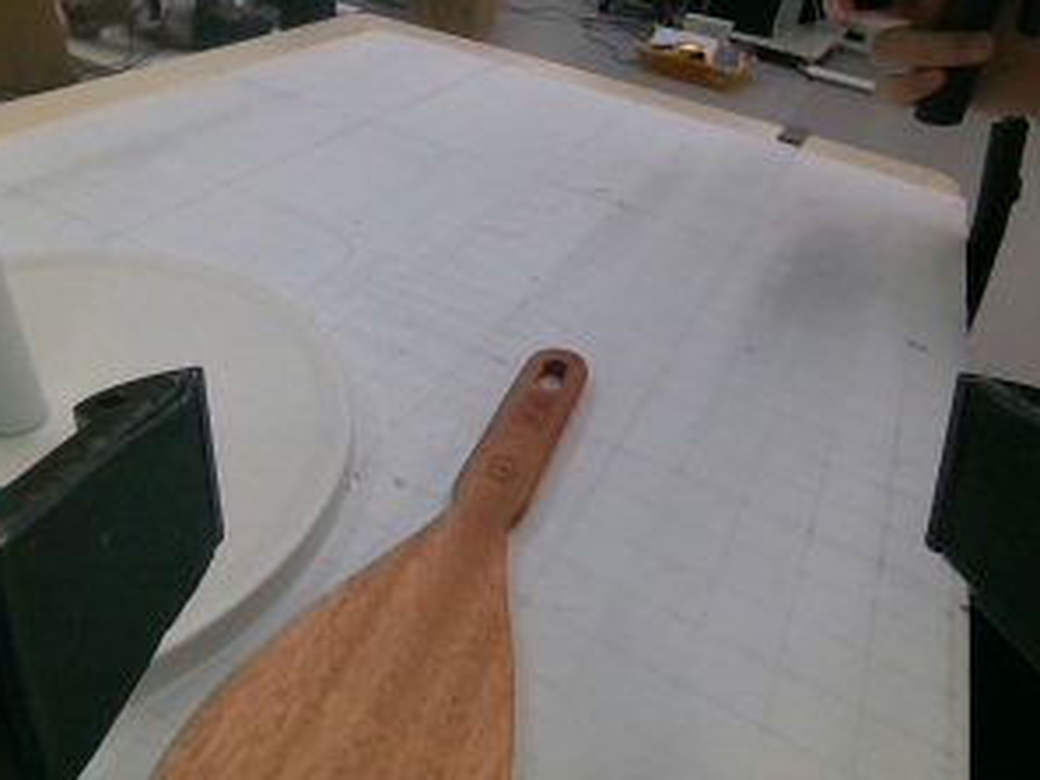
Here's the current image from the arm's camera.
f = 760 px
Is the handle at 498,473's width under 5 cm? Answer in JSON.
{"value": true}
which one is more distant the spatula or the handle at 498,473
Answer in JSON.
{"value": "handle"}
